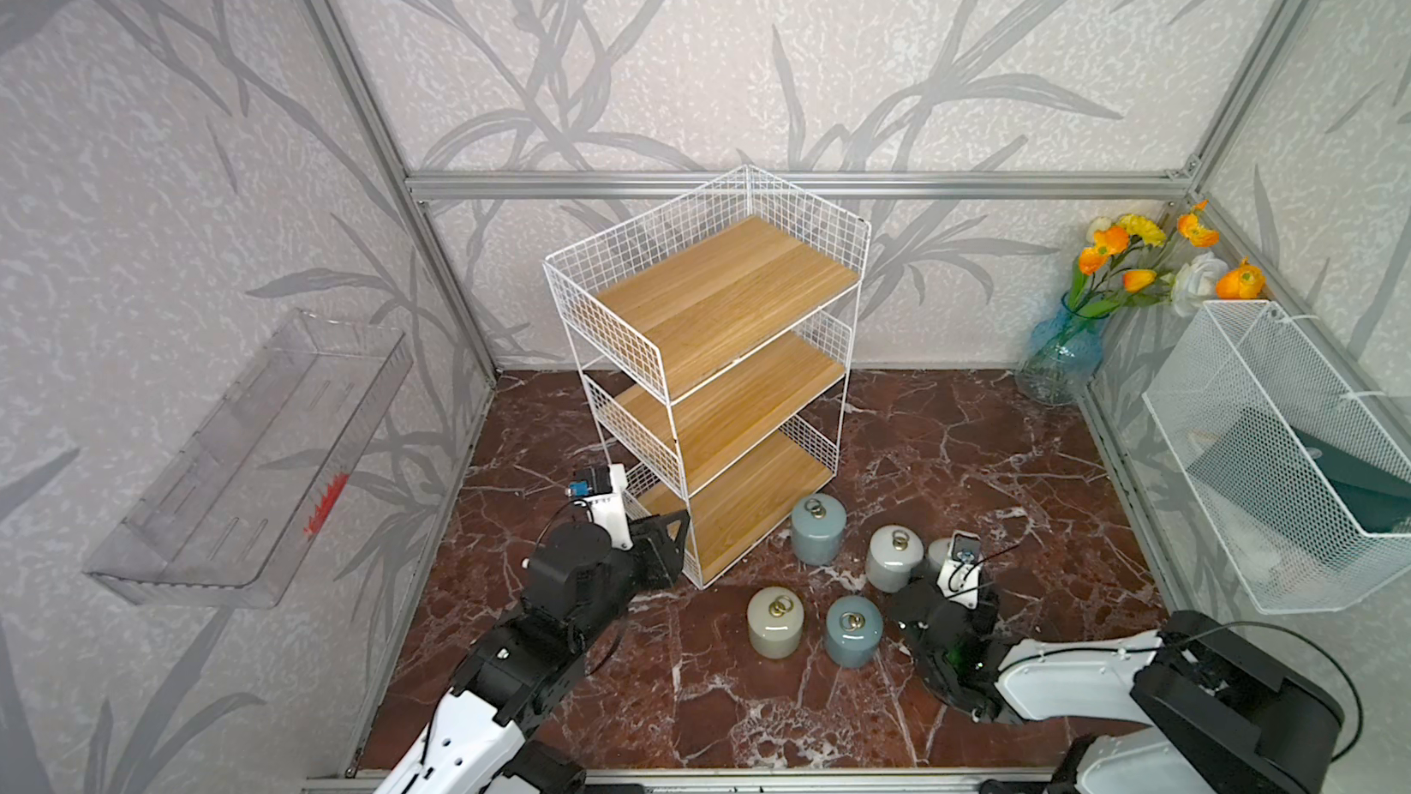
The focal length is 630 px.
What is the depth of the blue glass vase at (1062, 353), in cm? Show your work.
Actual span ≈ 19.9 cm
Endpoints: (1038, 402), (1087, 304)
Apparent span = √((1087 - 1038)² + (402 - 304)²) = 110 px
Depth = focal length · actual span / apparent span = 630 · 19.9 / 110 = 114.0 cm
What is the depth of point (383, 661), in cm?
93.0
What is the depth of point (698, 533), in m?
0.992
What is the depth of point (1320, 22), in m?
0.766
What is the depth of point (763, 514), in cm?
101.3
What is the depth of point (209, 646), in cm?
65.3
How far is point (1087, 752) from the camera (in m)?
0.662
